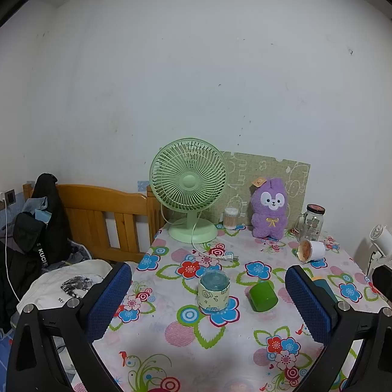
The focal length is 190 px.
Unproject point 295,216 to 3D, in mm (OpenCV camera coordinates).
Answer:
(417, 82, 696)

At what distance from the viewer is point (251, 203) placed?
0.67 metres

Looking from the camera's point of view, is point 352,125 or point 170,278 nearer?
point 170,278

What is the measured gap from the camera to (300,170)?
64.8 centimetres

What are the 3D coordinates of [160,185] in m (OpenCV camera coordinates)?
(-0.099, -0.029, 0.510)

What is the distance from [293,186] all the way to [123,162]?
0.70m

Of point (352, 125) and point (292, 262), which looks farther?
point (352, 125)

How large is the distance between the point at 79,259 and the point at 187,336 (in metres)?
0.77

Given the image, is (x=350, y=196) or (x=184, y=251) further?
(x=350, y=196)

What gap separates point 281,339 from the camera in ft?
0.79

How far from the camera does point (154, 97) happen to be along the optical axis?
63.2cm

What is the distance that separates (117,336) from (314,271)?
53.1 cm

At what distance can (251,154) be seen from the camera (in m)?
0.66

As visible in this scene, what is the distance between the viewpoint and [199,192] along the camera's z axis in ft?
1.66

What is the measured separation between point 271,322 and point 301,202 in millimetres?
539

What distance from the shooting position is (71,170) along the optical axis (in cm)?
75.1

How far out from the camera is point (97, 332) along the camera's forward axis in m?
0.06

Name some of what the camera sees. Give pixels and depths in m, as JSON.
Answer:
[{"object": "bed", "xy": [91, 211], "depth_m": 0.763}]
